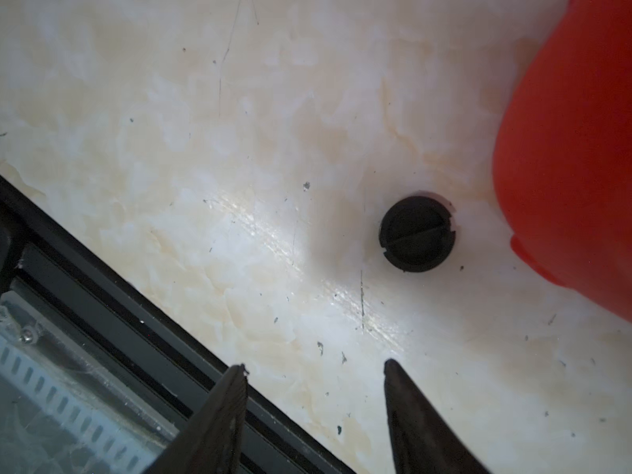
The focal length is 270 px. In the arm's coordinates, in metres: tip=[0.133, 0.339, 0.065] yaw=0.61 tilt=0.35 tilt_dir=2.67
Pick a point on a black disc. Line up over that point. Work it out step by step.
Black disc: at (416, 237)
Going straight down, the gripper lands at: (333, 307)
Error right in the picture ≈ 0.042 m
Error up in the picture ≈ 0.040 m
Picture right, in the arm's axes = (cos(yaw), sin(yaw)) = (cos(0.61), sin(0.61)) = (0.820, 0.573)
Picture up, in the arm's axes = (-sin(yaw), cos(yaw)) = (-0.573, 0.820)
Move = error right × picture right + error up × picture up = 0.042 × (0.820, 0.573) + 0.040 × (-0.573, 0.820) = (0.012, 0.057) m
Target = tip + move = (0.133, 0.339) + (0.012, 0.057) = (0.145, 0.396) m
Length of the move = √(0.012² + 0.057²) = 0.058 m
Lined up to begin with (within 0.02 m)? 0.058 ≥ 0.02, so no
